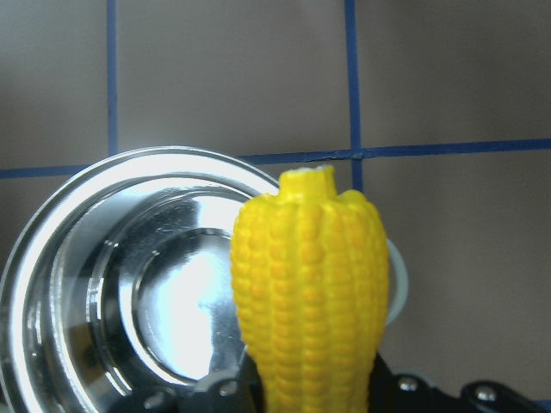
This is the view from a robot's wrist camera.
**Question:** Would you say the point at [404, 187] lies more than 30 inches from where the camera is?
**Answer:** no

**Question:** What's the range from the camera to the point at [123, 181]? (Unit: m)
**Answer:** It's about 0.276 metres away.

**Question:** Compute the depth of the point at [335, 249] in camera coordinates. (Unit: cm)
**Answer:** Approximately 11.6 centimetres.

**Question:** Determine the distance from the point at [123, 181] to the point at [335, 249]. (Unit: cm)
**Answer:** approx 20.4 centimetres

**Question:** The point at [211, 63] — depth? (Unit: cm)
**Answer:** 39.9 centimetres from the camera.

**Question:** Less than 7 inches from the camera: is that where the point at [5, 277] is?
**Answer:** no

